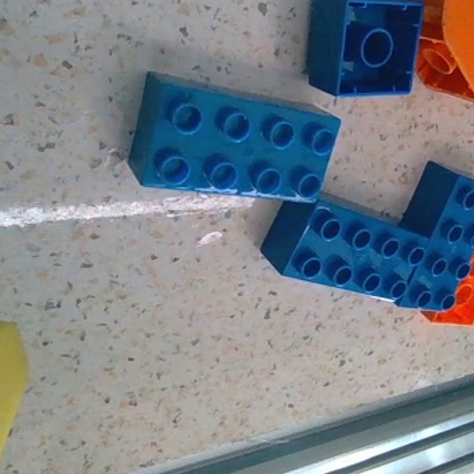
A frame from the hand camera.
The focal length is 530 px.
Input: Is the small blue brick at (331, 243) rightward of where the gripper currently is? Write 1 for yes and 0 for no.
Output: 1
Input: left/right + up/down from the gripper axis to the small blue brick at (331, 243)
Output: right 19 millimetres / down 44 millimetres
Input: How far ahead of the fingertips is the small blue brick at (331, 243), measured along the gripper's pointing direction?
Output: 95 millimetres
